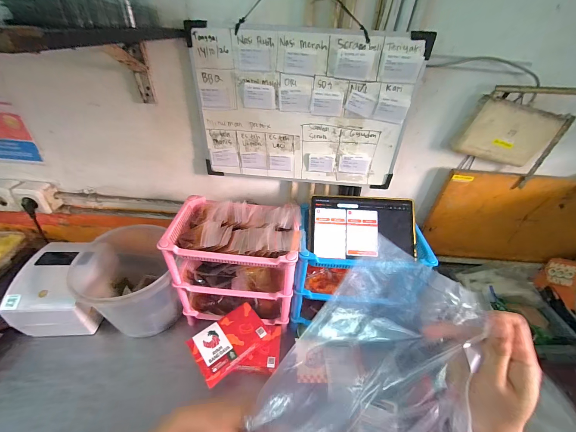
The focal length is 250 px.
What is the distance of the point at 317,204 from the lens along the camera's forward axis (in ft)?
2.016

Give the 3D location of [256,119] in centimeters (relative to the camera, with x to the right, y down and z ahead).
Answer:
(-7.6, -23.2, 59.1)

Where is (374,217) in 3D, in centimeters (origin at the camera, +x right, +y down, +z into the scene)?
(21.3, 0.5, 60.6)

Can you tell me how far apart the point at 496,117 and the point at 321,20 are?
1.457 feet

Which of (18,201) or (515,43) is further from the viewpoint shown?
(18,201)

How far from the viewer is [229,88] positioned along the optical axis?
0.556 meters

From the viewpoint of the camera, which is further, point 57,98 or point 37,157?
point 37,157

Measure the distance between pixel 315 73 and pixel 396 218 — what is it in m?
0.384

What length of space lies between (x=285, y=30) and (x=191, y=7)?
7.43 inches

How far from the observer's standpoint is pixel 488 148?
0.611 meters

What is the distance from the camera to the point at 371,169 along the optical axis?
635mm

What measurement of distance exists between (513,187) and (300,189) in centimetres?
59.0

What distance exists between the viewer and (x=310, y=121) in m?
0.584

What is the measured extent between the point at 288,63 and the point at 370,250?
0.456 metres

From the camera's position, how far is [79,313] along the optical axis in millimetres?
632

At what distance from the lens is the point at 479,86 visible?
0.557 metres

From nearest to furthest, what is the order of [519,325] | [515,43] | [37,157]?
[519,325] < [515,43] < [37,157]

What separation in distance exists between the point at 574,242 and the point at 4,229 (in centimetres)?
192.3

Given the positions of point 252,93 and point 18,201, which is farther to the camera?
point 18,201

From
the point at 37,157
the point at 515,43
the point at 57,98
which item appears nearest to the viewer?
the point at 515,43

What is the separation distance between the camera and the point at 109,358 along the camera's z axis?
0.684 metres

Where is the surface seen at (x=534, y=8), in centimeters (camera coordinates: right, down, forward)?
(48.1, -40.5, 48.1)

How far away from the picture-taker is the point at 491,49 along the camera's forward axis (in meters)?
0.528
